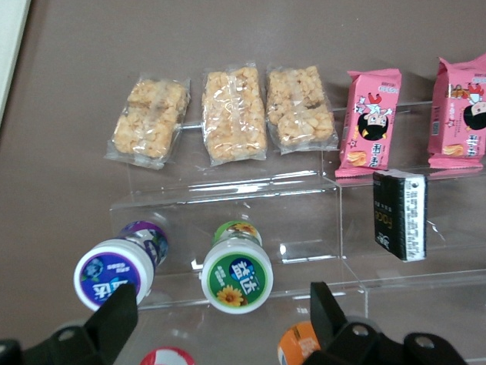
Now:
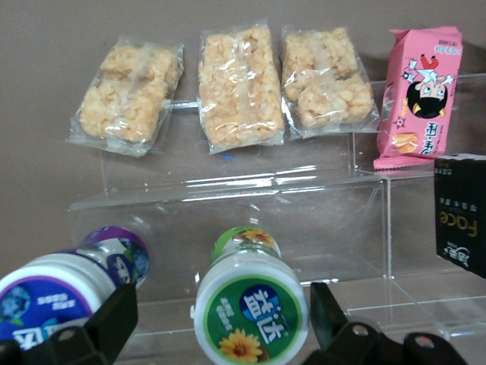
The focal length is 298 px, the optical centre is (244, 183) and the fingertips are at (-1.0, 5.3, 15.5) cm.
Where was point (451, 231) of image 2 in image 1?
[380, 224]
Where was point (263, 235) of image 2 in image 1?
[249, 227]
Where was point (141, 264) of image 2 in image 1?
[163, 247]
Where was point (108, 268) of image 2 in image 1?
[146, 249]
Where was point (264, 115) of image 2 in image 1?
[252, 138]
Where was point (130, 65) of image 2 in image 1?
[150, 98]
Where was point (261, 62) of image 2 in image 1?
[250, 96]
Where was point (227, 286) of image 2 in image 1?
[221, 259]
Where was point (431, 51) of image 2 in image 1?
[376, 90]
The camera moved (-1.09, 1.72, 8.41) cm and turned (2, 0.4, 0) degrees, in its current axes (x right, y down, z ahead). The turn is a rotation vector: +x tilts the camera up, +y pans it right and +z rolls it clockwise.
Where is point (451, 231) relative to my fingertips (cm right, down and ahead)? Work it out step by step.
In image 1: (380, 224)
Lens distortion: small
Corrected for the turn = (380, 224) rotated by (-2, -0.4, 0) degrees = (378, 235)
Disparity in x = 378 - 451 = -73 px
Pixels from centre = 378 - 244 = 134 px
Depth = (focal length * move right - pixels from centre * move ahead) / disparity = (298 * (-1.09) - 134 * 8.41) / (-73) = (-324.82 - 1126.94) / (-73) = -1451.76 / (-73) = 19.9 cm
Right of the camera ~ 14.0 cm
Down from the camera ~ 3.2 cm
From the fingertips = (right, down, depth) - fingertips = (14.0, 3.2, 19.9) - (-1.0, 5.3, 15.5) = (15.0, -2.1, 4.4) cm
Between the fingers? no
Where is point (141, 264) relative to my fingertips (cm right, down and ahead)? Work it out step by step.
In image 1: (163, 247)
Lens distortion: small
Corrected for the turn = (163, 247) rotated by (-2, -0.4, 0) degrees = (160, 258)
Disparity in x = 160 - 141 = 19 px
Pixels from centre = 160 - 244 = -84 px
Depth = (focal length * move right - pixels from centre * move ahead) / disparity = (298 * (-1.09) - (-84) * 8.41) / 19 = (-324.82 - (-706.44)) / 19 = 381.62 / 19 = 20.1 cm
Right of the camera = (x - centre x) * depth / focal length = (141 - 244) * 20.1 / 298 = -6.9 cm
Down from the camera = (y - centre y) * depth / focal length = (264 - 183) * 20.1 / 298 = 5.5 cm
From the fingertips = (right, down, depth) - fingertips = (-6.9, 5.5, 20.1) - (-1.0, 5.3, 15.5) = (-5.9, 0.2, 4.6) cm
Between the fingers? no
